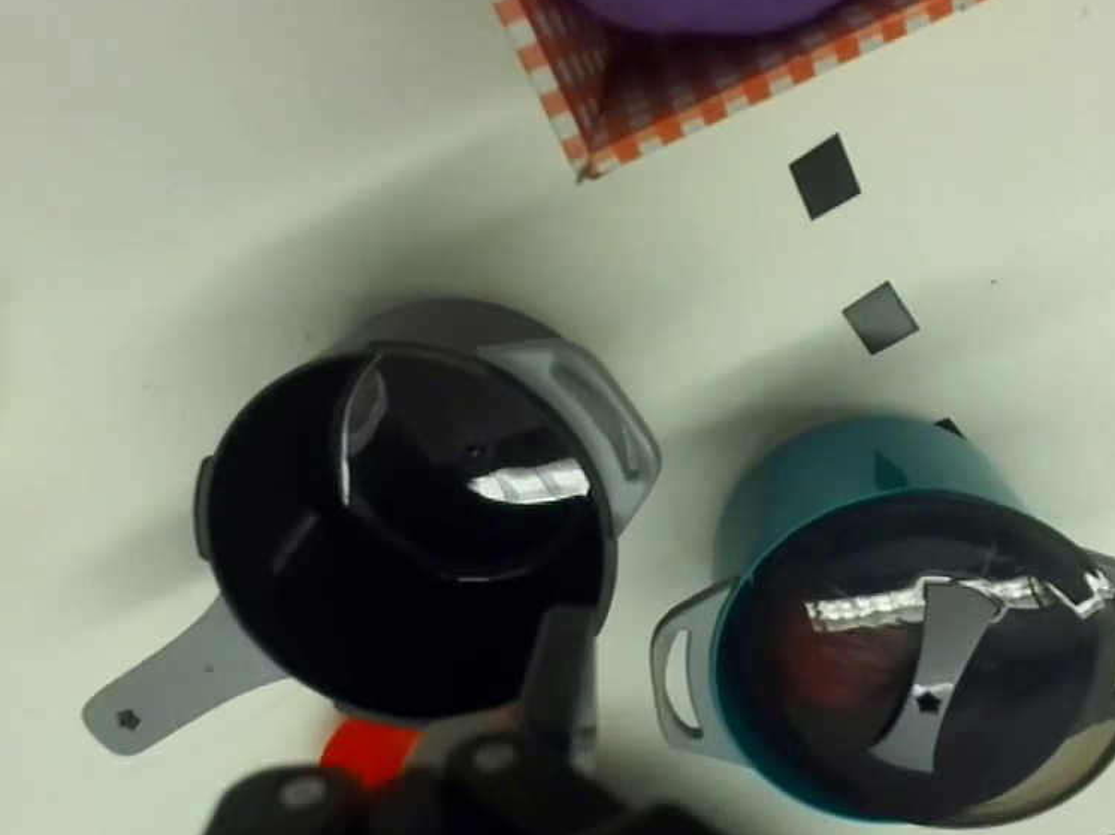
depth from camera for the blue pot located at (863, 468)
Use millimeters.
It's 320 millimeters away.
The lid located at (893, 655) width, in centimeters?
I'd put it at 12.4 centimeters.
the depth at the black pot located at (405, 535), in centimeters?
It's 38.5 centimeters away.
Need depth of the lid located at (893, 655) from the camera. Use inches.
12.4 inches from the camera.
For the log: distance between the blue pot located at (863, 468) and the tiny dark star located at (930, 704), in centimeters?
Roughly 7.0 centimeters.
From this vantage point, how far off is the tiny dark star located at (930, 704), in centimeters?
31.2 centimeters, roughly.
